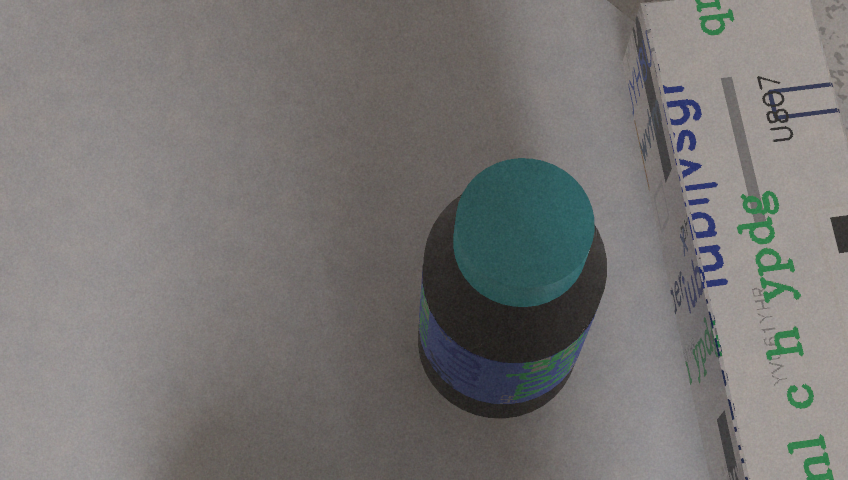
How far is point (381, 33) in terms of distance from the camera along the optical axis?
1.508 ft

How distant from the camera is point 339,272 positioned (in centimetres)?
43.4

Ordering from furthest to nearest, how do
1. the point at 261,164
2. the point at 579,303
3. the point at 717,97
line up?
the point at 261,164 > the point at 717,97 > the point at 579,303

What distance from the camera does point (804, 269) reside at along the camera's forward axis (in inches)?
15.69

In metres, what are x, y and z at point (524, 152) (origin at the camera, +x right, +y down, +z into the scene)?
(0.028, -0.024, 0.448)

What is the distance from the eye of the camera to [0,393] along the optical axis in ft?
1.377

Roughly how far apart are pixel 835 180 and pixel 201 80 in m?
0.175

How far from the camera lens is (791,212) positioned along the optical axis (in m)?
0.404

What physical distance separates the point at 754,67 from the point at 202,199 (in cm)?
15.2

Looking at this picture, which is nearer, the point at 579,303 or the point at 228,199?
the point at 579,303

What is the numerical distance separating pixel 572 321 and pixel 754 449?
5.8cm

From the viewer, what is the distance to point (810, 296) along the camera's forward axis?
1.299 feet

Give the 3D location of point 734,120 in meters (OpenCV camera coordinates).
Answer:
(0.079, -0.031, 0.412)

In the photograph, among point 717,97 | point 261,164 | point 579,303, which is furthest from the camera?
point 261,164

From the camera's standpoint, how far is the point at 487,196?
1.144ft

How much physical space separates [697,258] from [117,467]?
6.17 inches

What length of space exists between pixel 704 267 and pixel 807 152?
0.138 feet

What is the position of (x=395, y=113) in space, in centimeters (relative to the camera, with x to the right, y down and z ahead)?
(-0.8, -3.5, 45.1)

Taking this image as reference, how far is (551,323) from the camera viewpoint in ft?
1.180

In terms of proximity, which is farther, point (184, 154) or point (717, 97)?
point (184, 154)

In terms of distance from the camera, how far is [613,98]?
0.454 metres

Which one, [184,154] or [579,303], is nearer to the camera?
[579,303]

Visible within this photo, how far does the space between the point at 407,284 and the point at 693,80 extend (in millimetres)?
93
